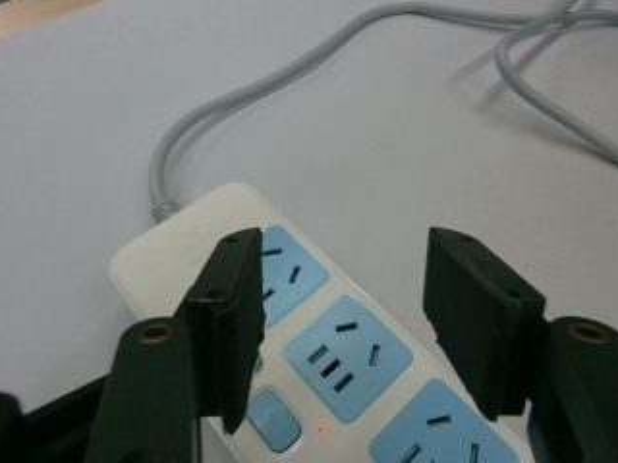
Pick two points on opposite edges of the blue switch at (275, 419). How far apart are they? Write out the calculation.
Real size ≈ 1.1 cm
Opposite edges: (259, 432), (288, 410)
Size in the image = √((288 − 259)² + (432 − 410)²) = 36 px
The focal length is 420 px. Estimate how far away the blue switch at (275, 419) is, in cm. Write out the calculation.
Depth = focal length × real size ÷ size in the image = 420 × 1.1 ÷ 36 = 12.8 cm
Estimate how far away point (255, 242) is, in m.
0.097
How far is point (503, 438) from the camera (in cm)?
13.2
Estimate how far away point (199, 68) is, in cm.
28.6
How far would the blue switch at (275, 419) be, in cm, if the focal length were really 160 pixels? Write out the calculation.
Depth = focal length × real size ÷ size in the image = 160 × 1.1 ÷ 36 = 4.9 cm
